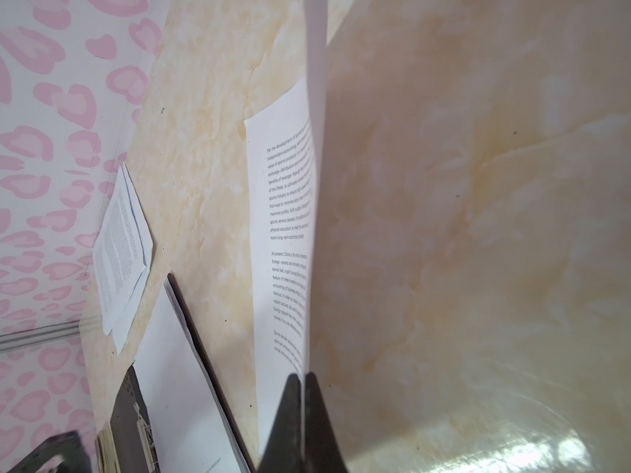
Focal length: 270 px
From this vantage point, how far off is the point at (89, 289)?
0.660 metres

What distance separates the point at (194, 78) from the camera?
0.306 metres

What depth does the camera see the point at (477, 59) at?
0.137 metres

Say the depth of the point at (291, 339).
0.217 metres

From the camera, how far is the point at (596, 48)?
0.113 metres

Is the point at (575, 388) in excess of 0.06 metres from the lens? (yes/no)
yes

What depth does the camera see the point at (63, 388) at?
0.715 metres

